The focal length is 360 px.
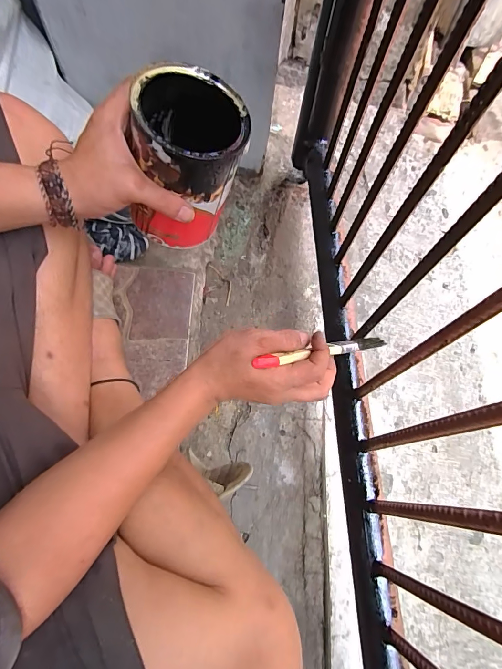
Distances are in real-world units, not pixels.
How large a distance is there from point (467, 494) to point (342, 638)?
35.3cm

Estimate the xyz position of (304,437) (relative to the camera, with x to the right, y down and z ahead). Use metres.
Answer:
(0.083, 0.160, 0.550)

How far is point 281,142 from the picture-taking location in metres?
0.887

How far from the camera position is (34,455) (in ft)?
1.094

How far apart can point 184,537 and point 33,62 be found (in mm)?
693

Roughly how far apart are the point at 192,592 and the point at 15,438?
20.3 cm

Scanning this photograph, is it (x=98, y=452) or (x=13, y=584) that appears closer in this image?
(x=13, y=584)

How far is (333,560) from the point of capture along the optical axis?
1.635 ft

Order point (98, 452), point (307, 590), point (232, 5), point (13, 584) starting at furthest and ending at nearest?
point (232, 5) > point (307, 590) > point (98, 452) > point (13, 584)

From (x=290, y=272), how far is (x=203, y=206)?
35.6 centimetres

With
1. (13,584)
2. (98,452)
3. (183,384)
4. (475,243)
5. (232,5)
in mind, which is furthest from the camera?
(475,243)

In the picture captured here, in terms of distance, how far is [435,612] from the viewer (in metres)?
0.554

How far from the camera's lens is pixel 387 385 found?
67.6 cm

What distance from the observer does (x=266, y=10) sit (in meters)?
0.529

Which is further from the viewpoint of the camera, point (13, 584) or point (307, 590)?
point (307, 590)

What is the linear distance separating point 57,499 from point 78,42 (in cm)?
67.0

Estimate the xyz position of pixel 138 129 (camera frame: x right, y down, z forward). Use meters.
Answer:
(-0.088, -0.161, 0.296)

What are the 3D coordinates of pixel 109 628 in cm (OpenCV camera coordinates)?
(-9.7, 20.4, 24.8)

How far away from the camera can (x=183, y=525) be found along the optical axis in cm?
30.7

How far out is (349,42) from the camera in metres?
0.480

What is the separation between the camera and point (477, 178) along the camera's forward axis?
107.0cm

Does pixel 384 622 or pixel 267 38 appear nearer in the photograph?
pixel 384 622

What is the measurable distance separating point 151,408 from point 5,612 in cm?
15.5
